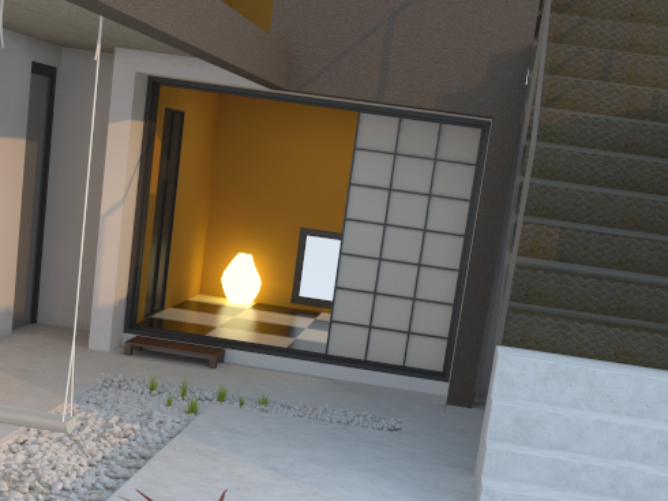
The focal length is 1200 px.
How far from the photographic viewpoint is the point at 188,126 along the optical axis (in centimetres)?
1077

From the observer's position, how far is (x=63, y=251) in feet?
32.3

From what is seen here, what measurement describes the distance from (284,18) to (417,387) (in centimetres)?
284

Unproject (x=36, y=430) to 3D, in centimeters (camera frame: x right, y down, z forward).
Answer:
(-164, 98, 655)

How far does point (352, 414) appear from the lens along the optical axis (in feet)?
25.8

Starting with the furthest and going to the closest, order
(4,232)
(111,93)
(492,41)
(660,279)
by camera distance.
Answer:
(111,93) → (4,232) → (492,41) → (660,279)

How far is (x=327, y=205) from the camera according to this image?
11976mm

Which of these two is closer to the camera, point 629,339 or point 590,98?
point 629,339

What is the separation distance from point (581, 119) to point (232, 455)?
3049mm

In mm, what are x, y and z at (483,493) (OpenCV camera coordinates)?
(705, 1134, 5576)

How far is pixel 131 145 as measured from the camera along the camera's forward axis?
9.00 metres

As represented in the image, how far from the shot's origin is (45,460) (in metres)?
5.94

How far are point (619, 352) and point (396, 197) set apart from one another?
3.14 meters

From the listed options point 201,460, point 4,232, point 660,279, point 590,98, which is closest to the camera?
point 201,460

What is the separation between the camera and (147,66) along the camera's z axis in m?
8.87

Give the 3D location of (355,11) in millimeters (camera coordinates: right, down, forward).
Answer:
(138, -1561, 8386)

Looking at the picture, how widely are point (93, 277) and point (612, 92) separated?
4.39 metres

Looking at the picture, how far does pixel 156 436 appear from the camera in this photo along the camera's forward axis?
673 cm

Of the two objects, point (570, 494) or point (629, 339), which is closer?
point (570, 494)

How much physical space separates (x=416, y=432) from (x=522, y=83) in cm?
248

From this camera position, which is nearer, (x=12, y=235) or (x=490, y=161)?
(x=490, y=161)

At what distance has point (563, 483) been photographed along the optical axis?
5.74 meters

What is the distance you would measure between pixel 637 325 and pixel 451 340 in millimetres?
2641
